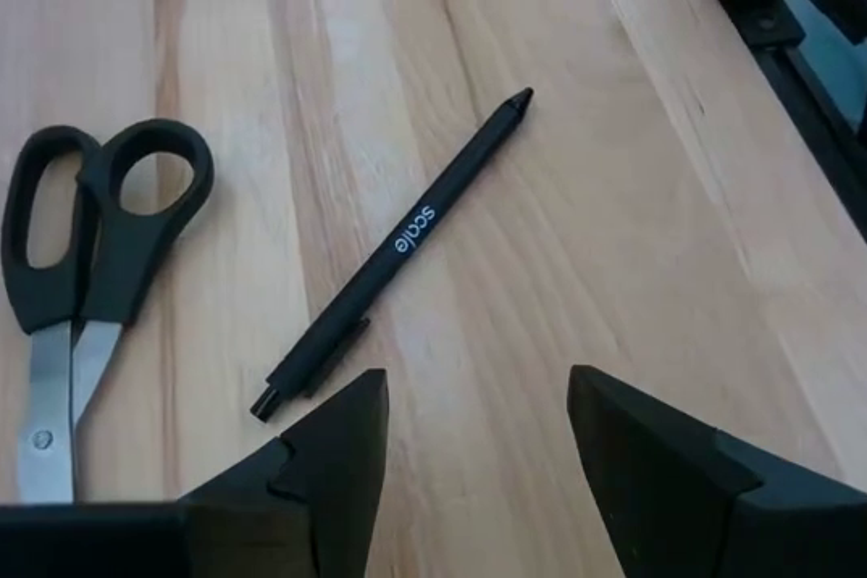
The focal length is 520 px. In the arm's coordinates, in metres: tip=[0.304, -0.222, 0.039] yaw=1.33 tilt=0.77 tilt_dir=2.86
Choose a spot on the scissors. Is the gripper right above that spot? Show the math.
Scissors: pixel (71, 294)
Going straight down, the gripper lands at: (454, 423)
Gap right in the image ≈ -0.119 m
Gap up in the image ≈ 0.038 m
Image right, in the arm's axes = (cos(yaw), sin(yaw)) = (cos(1.33), sin(1.33)) = (0.238, 0.971)
Image up, in the arm's axes = (-sin(yaw), cos(yaw)) = (-0.971, 0.238)
Move = gap right × image right + gap up × image up = -0.119 × (0.238, 0.971) + 0.038 × (-0.971, 0.238) = (-0.065, -0.107) m
Goal = tip + move = (0.304, -0.222) + (-0.065, -0.107) = (0.239, -0.329) m
Distance to move = √((-0.065)² + (-0.107)²) = 0.125 m
Lined up (within 0.02 m)? 0.125 ≥ 0.02, so no
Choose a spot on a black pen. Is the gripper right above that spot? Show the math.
Black pen: pixel (333, 333)
Going straight down, the gripper lands at: (454, 423)
Gap right in the image ≈ -0.037 m
Gap up in the image ≈ 0.026 m
Image right, in the arm's axes = (cos(yaw), sin(yaw)) = (cos(1.33), sin(1.33)) = (0.238, 0.971)
Image up, in the arm's axes = (-sin(yaw), cos(yaw)) = (-0.971, 0.238)
Move = gap right × image right + gap up × image up = -0.037 × (0.238, 0.971) + 0.026 × (-0.971, 0.238) = (-0.034, -0.030) m
Goal = tip + move = (0.304, -0.222) + (-0.034, -0.030) = (0.270, -0.252) m
Distance to move = √((-0.034)² + (-0.030)²) = 0.045 m
Lined up (within 0.02 m)? 0.045 ≥ 0.02, so no
